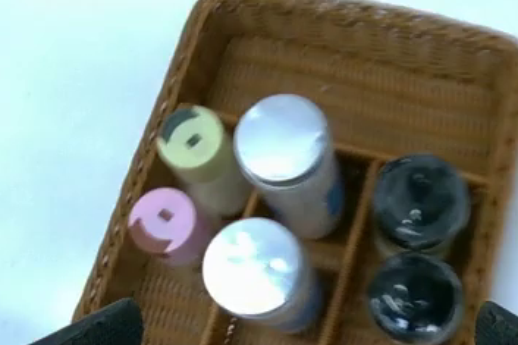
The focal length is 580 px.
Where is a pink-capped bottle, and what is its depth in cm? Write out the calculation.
Location: (166, 223)
Endpoints: (154, 255), (186, 195)
Size in the image = sqrt((186 - 154)^2 + (255 - 195)^2) = 68 px
Physical size: about 4.6 cm
Depth = focal length * physical size / size in the image = 580 * 4.6 / 68 = 39.2 cm
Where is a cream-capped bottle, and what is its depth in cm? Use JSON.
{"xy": [195, 144], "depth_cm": 40.5}
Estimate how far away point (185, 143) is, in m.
0.41
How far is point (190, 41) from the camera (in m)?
0.49
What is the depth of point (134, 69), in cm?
55.7
